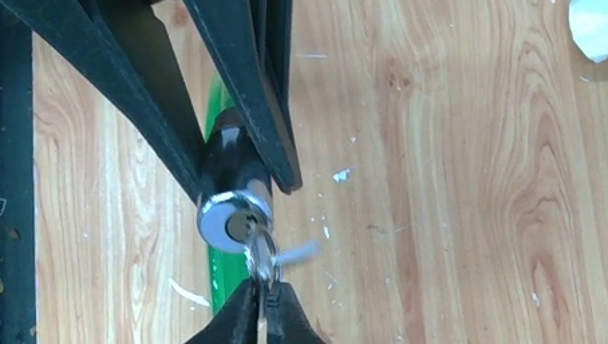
**Question:** What distance is pixel (x=360, y=40) from the camera at? Tell me briefly.
**Answer:** That's 44.0 cm.

**Question:** What depth does the camera see pixel (x=484, y=257) at? Tell me briefly.
**Answer:** The camera is 40.2 cm from pixel (x=484, y=257).

**Question:** what is distance between pixel (x=360, y=40) and pixel (x=75, y=222)
Tell me briefly.
**Answer:** About 24.9 cm, straight-line.

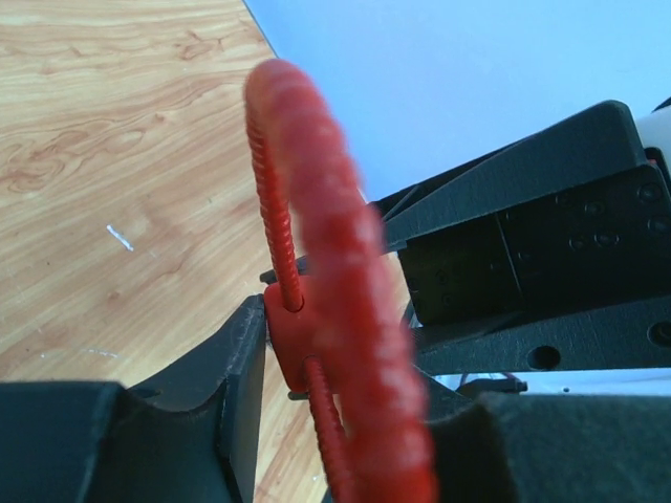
**Question:** What distance is pixel (x=211, y=184) from the camera at? Tell me briefly.
**Answer:** That's 43.8 cm.

**Question:** What depth does the camera see pixel (x=538, y=93) at? Tell me briefly.
**Answer:** The camera is 61.5 cm from pixel (x=538, y=93).

**Question:** what is distance between pixel (x=388, y=36) and pixel (x=467, y=41)
Tell me briefly.
**Answer:** About 10.8 cm, straight-line.

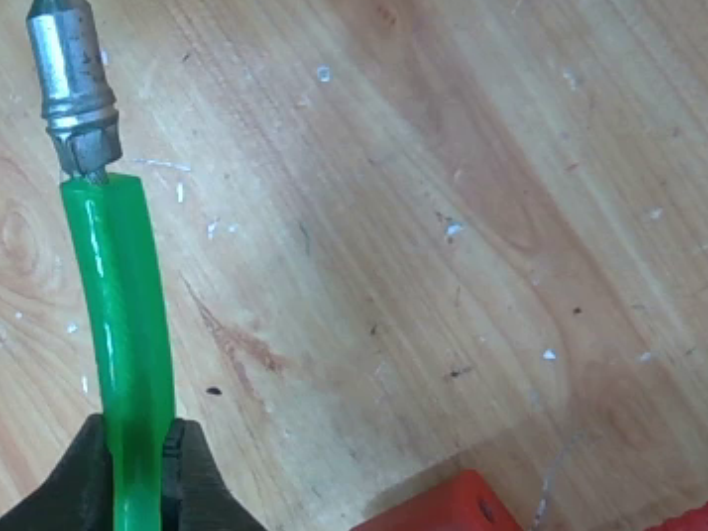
**Question:** What distance is pixel (x=357, y=181) from the camera at? Tell me briefly.
**Answer:** That's 17.5 cm.

**Question:** What depth does the camera see pixel (x=116, y=183) at? Tell me briefly.
**Answer:** The camera is 12.3 cm from pixel (x=116, y=183).

**Question:** what is distance between pixel (x=88, y=506) and pixel (x=28, y=292)
Tell me briefly.
**Answer:** About 12.0 cm, straight-line.

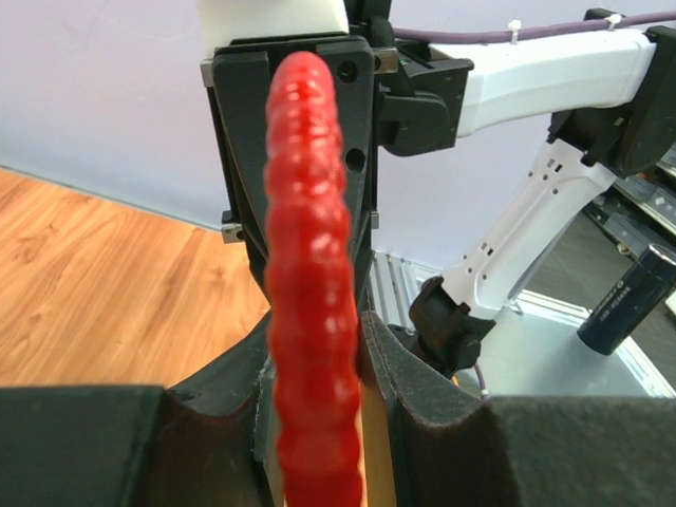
**Question:** What distance is pixel (x=365, y=49) from the camera at? Tell me briefly.
**Answer:** That's 16.8 cm.

**Question:** What depth does the camera see pixel (x=484, y=184) at? Tell me briefly.
**Answer:** The camera is 79.7 cm from pixel (x=484, y=184).

**Question:** what is distance between pixel (x=365, y=49) and pixel (x=286, y=368)
Tell me briefly.
**Answer:** About 12.6 cm, straight-line.

